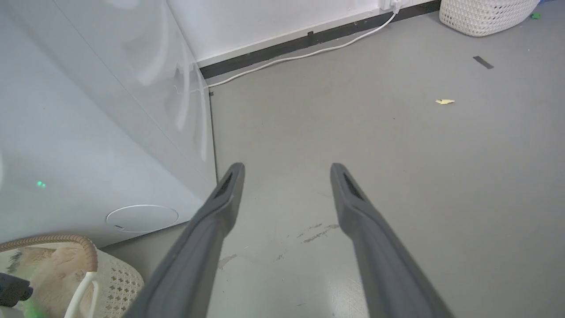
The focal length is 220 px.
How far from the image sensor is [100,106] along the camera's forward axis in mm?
204

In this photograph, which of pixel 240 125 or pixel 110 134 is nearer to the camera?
pixel 110 134

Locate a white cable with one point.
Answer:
[309, 53]

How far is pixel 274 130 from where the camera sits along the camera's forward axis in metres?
0.581

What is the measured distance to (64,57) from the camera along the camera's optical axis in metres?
0.170

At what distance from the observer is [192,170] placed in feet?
1.238

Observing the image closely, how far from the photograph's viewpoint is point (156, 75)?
351 millimetres

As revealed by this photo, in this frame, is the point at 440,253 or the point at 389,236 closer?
the point at 389,236

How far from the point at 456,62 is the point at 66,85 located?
33.60 inches

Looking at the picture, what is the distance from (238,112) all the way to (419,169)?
1.600 ft

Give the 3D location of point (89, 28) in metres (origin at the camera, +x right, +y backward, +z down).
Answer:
(-0.196, -0.212, -0.131)

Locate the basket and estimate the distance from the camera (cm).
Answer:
(85, 244), 30.1 cm

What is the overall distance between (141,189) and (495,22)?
1003 mm

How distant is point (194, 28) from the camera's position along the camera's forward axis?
65.1 centimetres

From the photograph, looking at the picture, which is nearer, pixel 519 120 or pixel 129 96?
pixel 129 96

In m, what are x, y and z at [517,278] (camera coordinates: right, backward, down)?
(0.372, -0.315, 0.192)

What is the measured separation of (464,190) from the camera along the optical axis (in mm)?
408

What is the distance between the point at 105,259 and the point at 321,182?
39.8 cm

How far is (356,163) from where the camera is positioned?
0.485m
